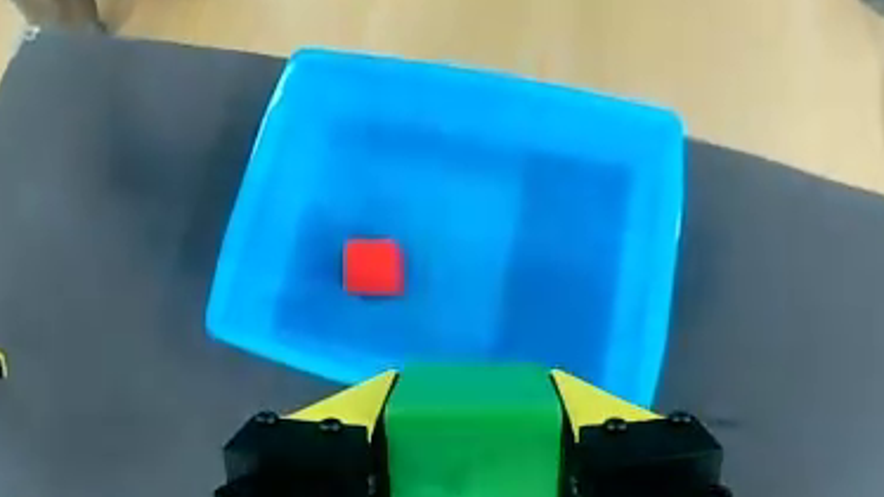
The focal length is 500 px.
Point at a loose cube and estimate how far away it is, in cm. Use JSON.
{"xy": [372, 268], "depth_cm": 27.0}
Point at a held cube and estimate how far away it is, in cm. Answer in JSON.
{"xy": [473, 465], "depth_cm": 8.8}
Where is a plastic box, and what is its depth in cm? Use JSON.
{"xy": [665, 242], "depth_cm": 23.6}
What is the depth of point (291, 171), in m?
0.283
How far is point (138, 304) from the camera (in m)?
0.298
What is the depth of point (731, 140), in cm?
111.9
